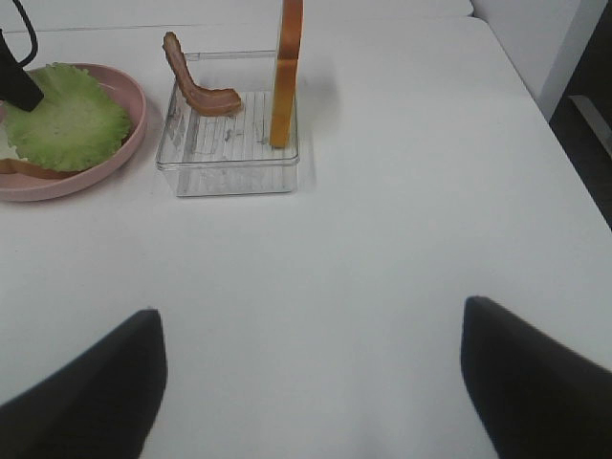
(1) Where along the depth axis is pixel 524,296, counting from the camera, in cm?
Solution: about 39.6 cm
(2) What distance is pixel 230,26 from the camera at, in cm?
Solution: about 68.3 cm
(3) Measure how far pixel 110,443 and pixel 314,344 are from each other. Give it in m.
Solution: about 0.290 m
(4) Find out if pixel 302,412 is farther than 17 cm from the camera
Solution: yes
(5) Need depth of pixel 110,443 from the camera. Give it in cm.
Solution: about 9.0 cm
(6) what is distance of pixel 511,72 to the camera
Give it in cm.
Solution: about 60.2 cm
